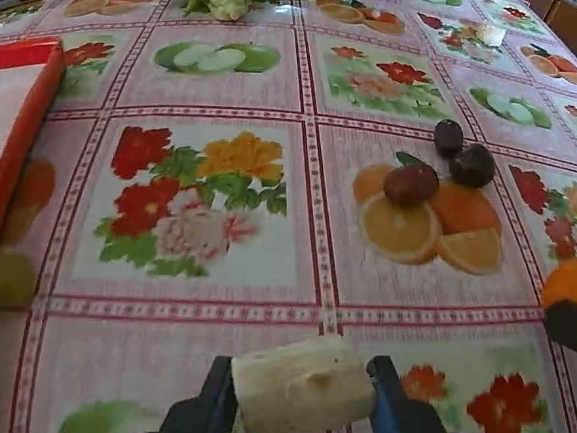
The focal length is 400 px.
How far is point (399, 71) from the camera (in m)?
0.279
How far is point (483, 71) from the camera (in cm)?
31.6
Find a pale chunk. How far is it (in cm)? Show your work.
Location: (304, 387)
Opposite edges: (237, 399), (368, 376)
Size in the image = √((368 − 237)² + (399 − 376)²) = 133 px
True size ≈ 3.5 cm
Depth = focal length × true size ÷ size in the image = 400 × 3.5 ÷ 133 = 10.5 cm
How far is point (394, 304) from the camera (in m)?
0.172
